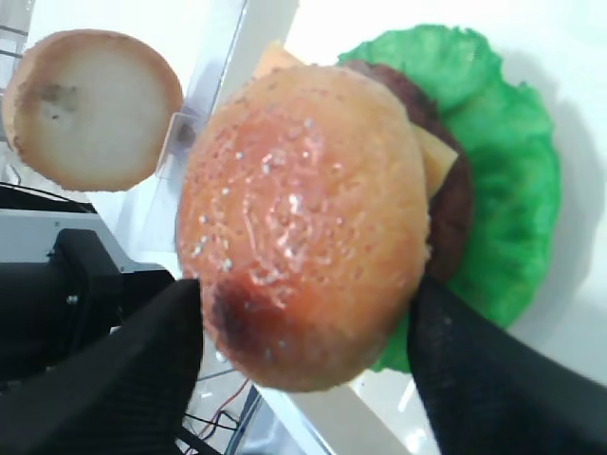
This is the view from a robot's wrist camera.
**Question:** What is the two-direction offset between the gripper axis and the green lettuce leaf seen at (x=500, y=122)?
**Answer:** 5.7 centimetres to the right / 4.3 centimetres up

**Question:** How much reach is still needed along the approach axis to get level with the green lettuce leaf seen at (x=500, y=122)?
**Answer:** approximately 3.1 centimetres

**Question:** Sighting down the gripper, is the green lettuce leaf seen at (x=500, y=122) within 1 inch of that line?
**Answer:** no

